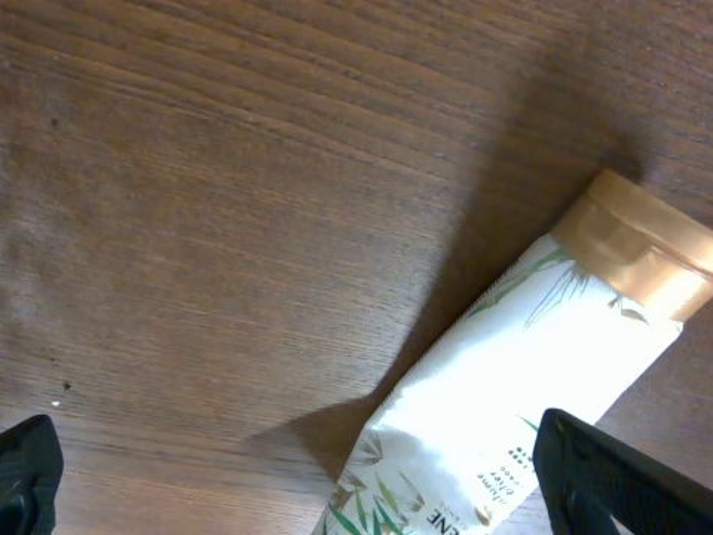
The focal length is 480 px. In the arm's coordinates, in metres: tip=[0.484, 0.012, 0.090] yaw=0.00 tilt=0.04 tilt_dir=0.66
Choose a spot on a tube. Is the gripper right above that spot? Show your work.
Tube: pixel (583, 312)
Where the gripper would land: (291, 253)
Error right in the image ≈ 0.089 m
Error up in the image ≈ -0.003 m
Image right, in the arm's axes = (cos(yaw), sin(yaw)) = (cos(0.00), sin(0.00)) = (1.000, 0.000)
Image up, in the arm's axes = (-sin(yaw), cos(yaw)) = (0.000, 1.000)
Move = error right × image right + error up × image up = 0.089 × (1.000, 0.000) + (-0.003) × (0.000, 1.000) = (0.089, -0.003) m
Target = tip + move = (0.484, 0.012) + (0.089, -0.003) = (0.573, 0.009) m
Distance to move = √(0.089² + (-0.003)²) = 0.089 m
Lined up (within 0.02 m)? 0.089 ≥ 0.02, so no
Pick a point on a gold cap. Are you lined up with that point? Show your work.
Gold cap: pixel (667, 262)
Where the gripper would land: (291, 253)
Error right in the image ≈ 0.105 m
Error up in the image ≈ 0.016 m
Image right, in the arm's axes = (cos(yaw), sin(yaw)) = (cos(0.00), sin(0.00)) = (1.000, 0.000)
Image up, in the arm's axes = (-sin(yaw), cos(yaw)) = (0.000, 1.000)
Move = error right × image right + error up × image up = 0.105 × (1.000, 0.000) + 0.016 × (0.000, 1.000) = (0.105, 0.016) m
Target = tip + move = (0.484, 0.012) + (0.105, 0.016) = (0.589, 0.028) m
Distance to move = √(0.105² + 0.016²) = 0.106 m
Lined up (within 0.02 m)? 0.106 ≥ 0.02, so no
